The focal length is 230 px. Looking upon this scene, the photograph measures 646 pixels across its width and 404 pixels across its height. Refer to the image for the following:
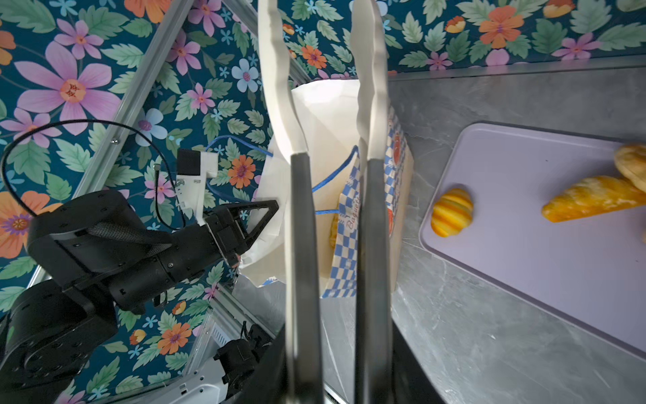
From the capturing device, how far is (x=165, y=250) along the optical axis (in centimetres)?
26.2

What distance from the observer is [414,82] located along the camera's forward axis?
59.4 cm

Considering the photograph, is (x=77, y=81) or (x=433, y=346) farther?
(x=77, y=81)

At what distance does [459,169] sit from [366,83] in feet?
1.47

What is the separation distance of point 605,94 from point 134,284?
74.0cm

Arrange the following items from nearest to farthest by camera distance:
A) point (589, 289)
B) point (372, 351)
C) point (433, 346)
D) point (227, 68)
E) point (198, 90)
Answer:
point (372, 351)
point (589, 289)
point (433, 346)
point (198, 90)
point (227, 68)

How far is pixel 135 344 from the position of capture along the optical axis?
60.7 centimetres

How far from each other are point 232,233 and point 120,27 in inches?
20.45

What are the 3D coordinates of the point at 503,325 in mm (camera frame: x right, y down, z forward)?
(270, 201, 371)

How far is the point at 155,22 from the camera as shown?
0.51 metres

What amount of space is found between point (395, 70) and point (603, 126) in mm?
449

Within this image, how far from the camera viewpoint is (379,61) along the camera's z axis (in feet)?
0.30

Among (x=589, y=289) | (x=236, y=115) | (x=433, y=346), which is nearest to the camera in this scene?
(x=589, y=289)

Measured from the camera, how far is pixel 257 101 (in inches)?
29.29

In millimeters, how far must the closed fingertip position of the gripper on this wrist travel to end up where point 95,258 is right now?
245

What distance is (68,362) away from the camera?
20.9cm

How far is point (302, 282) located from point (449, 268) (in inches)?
17.48

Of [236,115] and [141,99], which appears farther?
[236,115]

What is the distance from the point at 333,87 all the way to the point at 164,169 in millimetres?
513

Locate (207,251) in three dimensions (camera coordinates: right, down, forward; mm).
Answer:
(-165, 66, 285)

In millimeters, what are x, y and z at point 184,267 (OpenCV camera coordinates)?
(-184, 81, 270)

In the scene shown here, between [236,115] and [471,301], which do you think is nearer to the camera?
[471,301]

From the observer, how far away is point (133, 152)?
52.7cm

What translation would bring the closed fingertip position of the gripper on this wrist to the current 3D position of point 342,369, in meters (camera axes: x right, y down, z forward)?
(0.010, 0.297, 0.387)

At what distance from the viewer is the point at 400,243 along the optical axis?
1.612 feet

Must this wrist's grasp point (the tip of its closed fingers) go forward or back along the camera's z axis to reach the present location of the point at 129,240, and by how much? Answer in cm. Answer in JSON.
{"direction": "forward", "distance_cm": 12.6}

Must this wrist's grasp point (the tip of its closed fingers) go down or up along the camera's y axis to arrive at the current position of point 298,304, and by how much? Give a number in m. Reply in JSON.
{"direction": "up", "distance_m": 0.022}
